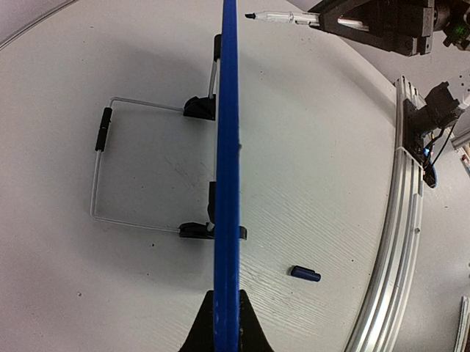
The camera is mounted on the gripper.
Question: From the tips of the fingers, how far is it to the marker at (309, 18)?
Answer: Approximately 18.7 cm

